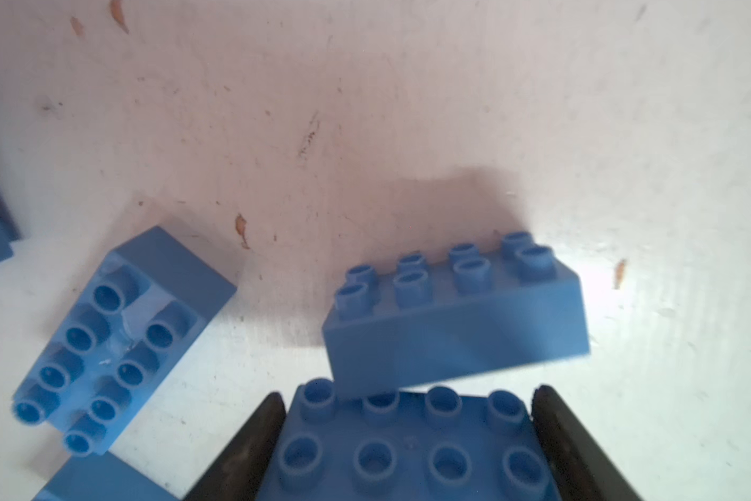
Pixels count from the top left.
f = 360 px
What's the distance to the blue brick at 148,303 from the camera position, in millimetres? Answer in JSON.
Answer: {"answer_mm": 99}
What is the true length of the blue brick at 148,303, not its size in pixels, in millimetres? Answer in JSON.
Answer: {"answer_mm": 65}
